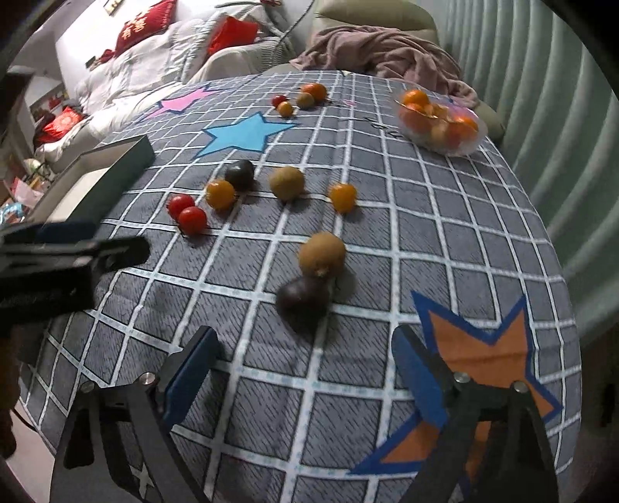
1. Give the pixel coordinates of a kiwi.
(322, 254)
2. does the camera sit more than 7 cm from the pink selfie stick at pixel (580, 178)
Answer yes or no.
Not in view.
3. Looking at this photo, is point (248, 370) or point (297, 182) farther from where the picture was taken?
Point (297, 182).
